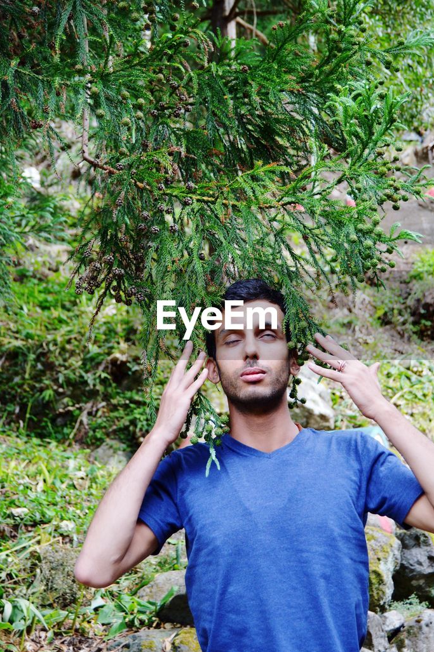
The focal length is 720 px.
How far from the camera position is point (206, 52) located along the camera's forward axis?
266cm

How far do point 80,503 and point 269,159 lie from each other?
3.24 metres

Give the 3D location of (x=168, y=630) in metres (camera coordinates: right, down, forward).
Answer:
(-0.26, 1.64, 3.91)

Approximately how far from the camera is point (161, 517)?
7.00ft

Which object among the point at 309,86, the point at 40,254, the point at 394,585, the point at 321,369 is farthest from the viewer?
the point at 40,254

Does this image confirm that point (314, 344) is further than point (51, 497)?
No

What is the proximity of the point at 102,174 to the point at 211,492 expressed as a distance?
126cm

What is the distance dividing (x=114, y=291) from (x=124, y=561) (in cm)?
91

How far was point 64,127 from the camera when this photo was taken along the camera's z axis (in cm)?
959

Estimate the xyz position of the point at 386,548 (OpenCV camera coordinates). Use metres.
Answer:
(1.03, 1.36, 4.42)

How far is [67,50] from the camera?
3.15 m

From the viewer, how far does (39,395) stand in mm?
6437

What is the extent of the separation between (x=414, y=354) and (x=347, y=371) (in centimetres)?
683

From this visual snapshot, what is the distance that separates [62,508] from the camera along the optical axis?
16.5 feet

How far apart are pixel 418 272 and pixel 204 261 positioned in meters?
7.75

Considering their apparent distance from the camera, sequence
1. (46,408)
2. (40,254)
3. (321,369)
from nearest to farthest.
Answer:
(321,369) → (46,408) → (40,254)

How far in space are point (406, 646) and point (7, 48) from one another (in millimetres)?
3607

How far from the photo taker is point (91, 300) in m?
7.06

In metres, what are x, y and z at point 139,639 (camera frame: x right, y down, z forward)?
(-0.39, 1.60, 3.69)

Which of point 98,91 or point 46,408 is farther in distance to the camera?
point 46,408

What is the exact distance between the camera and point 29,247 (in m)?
8.04

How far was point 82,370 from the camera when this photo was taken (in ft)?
21.7
